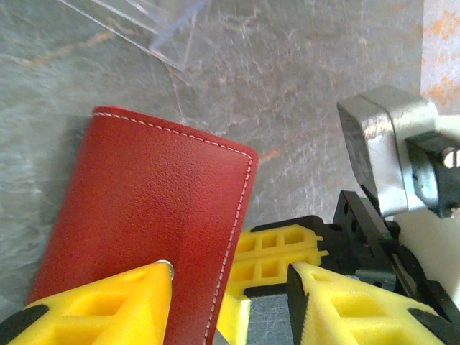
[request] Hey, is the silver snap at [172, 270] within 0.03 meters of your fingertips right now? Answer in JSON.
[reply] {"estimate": true}
